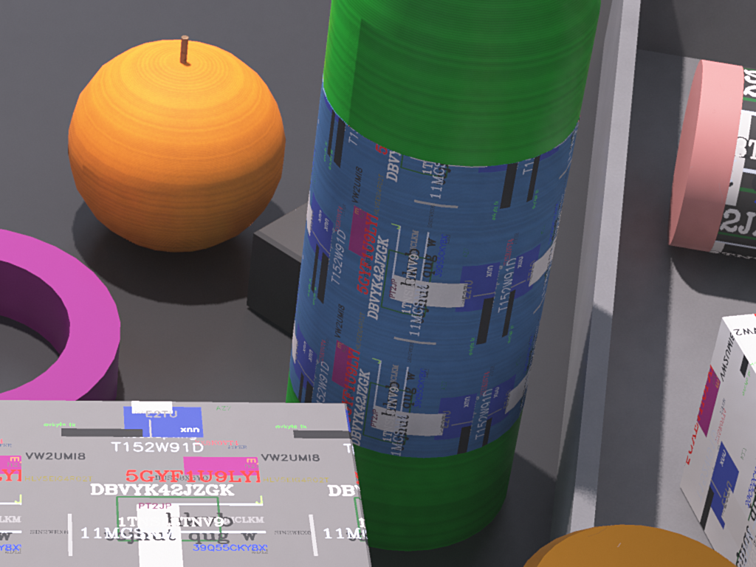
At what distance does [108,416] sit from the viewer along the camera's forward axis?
70.9 cm

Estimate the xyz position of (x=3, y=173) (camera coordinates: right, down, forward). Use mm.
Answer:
(-140, -41, 910)

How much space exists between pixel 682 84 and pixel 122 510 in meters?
0.41

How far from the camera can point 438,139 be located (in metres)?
0.68

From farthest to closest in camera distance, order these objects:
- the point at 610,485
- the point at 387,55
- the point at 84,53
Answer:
the point at 84,53
the point at 610,485
the point at 387,55

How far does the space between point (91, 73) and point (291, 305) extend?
17.6cm

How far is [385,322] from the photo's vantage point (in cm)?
72.1

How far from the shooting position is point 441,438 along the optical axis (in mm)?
747

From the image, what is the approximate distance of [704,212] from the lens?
0.88 metres

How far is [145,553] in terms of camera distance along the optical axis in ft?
2.19

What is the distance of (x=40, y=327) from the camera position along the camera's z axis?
2.748 feet

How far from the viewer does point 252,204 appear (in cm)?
85.8

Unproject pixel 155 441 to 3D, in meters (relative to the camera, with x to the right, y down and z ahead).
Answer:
(-0.064, 0.046, 0.702)

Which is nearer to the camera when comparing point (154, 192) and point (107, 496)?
point (107, 496)

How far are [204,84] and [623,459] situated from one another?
0.19 meters

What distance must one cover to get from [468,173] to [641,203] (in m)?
0.26

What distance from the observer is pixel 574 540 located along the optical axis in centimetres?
60.8

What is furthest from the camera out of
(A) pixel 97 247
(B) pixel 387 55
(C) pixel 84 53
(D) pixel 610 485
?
(C) pixel 84 53

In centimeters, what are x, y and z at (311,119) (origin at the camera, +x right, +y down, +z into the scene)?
(-2.6, -6.5, 96.2)

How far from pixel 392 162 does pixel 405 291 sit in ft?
0.14

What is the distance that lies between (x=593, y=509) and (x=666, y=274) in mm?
228

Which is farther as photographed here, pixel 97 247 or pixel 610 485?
pixel 97 247

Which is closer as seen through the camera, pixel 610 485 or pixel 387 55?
pixel 387 55
